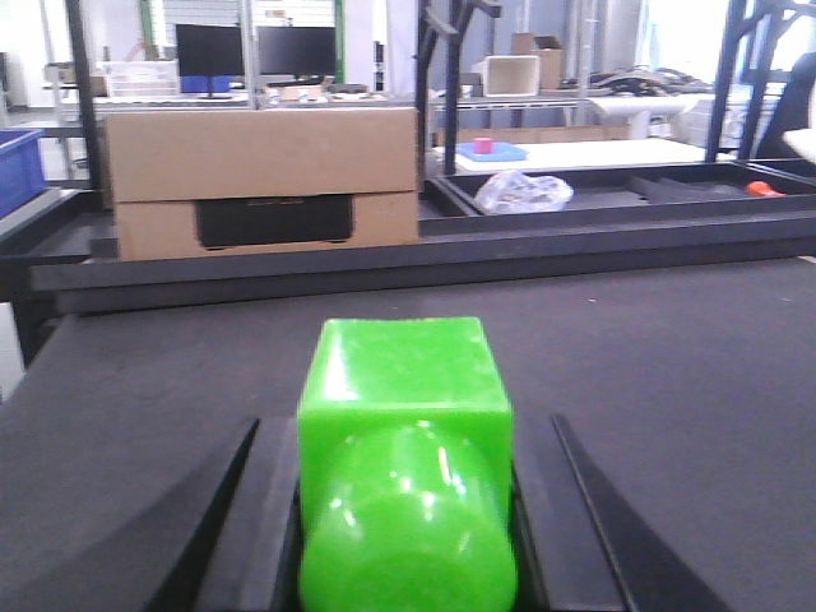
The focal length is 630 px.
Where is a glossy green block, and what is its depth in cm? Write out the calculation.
Pixel: (400, 370)
Edge pixels: (299, 466), (513, 464)
Size in pixels = sqrt((513 - 299)**2 + (466 - 464)**2) = 214 px
Physical size ~ 3.2 cm
Depth = focal length * physical size / size in pixels = 630 * 3.2 / 214 = 9.4 cm
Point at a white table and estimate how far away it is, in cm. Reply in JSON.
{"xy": [599, 153], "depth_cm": 239.6}
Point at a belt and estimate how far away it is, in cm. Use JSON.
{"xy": [663, 343], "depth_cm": 83.2}
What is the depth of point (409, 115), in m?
0.94
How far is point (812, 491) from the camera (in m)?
0.56
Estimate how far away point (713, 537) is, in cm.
51.0
